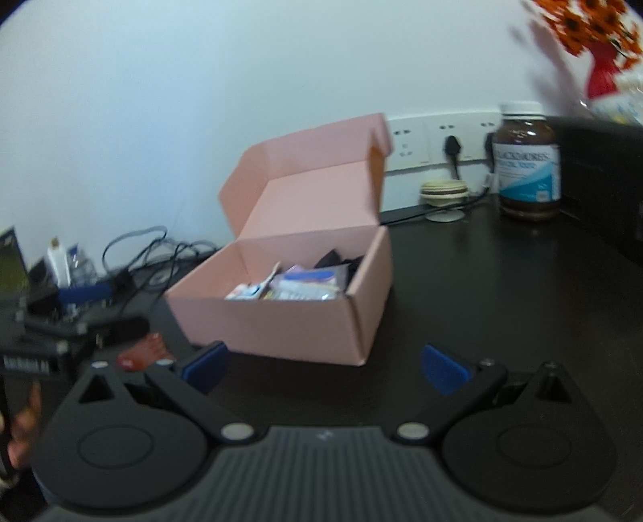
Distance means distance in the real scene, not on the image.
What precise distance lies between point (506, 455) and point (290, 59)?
1.850ft

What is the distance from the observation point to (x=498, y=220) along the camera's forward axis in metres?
0.361

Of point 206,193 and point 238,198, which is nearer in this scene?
point 238,198

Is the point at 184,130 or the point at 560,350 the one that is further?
the point at 184,130

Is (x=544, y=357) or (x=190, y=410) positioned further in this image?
(x=544, y=357)

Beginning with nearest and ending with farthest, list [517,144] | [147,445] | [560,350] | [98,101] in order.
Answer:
[147,445], [560,350], [517,144], [98,101]

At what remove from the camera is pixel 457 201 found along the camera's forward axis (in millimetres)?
434

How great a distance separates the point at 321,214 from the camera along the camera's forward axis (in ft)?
0.993

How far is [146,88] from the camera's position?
0.433m

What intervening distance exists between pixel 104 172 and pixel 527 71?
92.2 cm

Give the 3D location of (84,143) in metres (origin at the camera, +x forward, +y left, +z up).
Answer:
(0.473, 0.557, 0.303)

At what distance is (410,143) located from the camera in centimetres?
46.7

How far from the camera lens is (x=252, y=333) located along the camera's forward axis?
8.59 inches

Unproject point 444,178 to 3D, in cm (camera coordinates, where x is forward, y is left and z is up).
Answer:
(48.8, -21.9, 17.2)

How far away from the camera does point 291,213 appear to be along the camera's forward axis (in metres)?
0.323

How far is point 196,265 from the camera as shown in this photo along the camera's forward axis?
48.3cm

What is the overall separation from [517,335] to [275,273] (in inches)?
9.22

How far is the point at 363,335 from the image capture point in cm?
19.1

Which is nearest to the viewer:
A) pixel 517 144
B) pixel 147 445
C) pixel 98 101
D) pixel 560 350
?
pixel 147 445

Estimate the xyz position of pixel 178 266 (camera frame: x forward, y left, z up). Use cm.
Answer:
(50.0, 26.6, 1.5)

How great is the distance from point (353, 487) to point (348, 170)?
0.331 meters

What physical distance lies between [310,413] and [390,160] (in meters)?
0.440

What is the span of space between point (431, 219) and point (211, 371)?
15.41 inches
